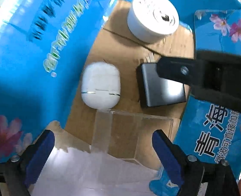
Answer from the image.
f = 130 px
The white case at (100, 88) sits 0.14 meters from the camera.
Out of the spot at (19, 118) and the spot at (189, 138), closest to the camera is the spot at (19, 118).
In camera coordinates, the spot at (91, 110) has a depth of 0.16 meters.
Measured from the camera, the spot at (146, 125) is 0.17 meters away.
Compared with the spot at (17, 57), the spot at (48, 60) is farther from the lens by 0.03 meters.
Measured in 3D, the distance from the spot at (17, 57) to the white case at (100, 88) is 0.09 meters.
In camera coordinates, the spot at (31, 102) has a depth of 0.09 meters.
